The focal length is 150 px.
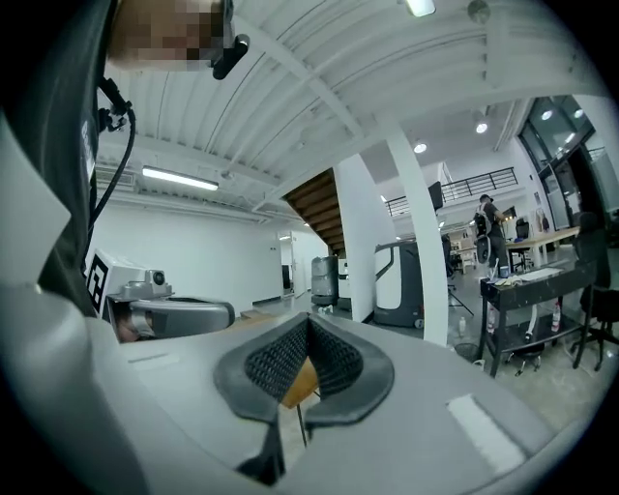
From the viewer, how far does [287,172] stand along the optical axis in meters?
2.450

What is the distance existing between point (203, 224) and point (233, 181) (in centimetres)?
125.7

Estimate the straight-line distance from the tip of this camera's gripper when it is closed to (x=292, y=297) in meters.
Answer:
4.382

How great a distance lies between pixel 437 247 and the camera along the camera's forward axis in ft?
3.227

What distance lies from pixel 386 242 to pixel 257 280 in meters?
3.336

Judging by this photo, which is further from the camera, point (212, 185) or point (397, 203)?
point (397, 203)

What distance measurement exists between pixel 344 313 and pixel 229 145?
3.105 metres

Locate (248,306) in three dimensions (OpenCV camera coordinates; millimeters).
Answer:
(-1535, 1648, 3245)

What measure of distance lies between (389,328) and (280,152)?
280.2 centimetres

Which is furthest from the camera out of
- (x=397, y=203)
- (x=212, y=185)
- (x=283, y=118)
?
(x=397, y=203)

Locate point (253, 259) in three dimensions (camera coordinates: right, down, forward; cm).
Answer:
(-147.2, 50.7, 363.2)

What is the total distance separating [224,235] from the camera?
315.4 centimetres

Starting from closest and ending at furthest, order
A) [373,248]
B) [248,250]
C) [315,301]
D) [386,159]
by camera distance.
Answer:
[373,248]
[315,301]
[248,250]
[386,159]

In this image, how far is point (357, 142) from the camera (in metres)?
1.586

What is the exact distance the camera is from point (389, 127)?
4.157 feet

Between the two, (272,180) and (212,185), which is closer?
(212,185)

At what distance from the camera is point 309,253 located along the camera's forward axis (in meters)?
5.134

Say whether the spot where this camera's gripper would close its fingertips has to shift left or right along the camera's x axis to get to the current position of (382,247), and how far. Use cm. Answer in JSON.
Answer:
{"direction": "right", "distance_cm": 93.7}

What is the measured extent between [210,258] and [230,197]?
1.428m

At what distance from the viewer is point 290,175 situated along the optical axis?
2438 mm

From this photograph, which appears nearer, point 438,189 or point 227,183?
point 438,189

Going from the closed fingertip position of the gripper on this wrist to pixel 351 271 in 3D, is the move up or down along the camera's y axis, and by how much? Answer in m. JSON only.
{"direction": "down", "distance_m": 0.335}

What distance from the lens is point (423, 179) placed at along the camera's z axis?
1071 millimetres

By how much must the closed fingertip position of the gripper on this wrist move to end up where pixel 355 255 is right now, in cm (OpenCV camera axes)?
(58.4, 14.7, 171.2)

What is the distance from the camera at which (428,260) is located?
1024mm

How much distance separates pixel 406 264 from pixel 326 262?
177.2cm

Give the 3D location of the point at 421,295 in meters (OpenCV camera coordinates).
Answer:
(1.228, 0.614, 1.333)
